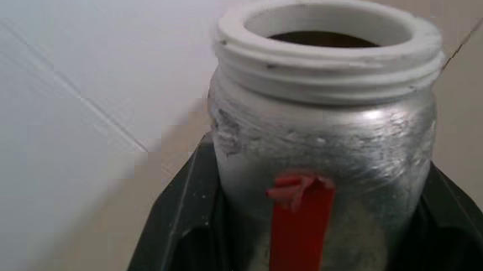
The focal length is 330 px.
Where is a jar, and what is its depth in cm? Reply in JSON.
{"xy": [322, 81], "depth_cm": 5.0}
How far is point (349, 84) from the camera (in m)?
0.050
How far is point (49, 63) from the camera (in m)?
0.488
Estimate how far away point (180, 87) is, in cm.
58.7
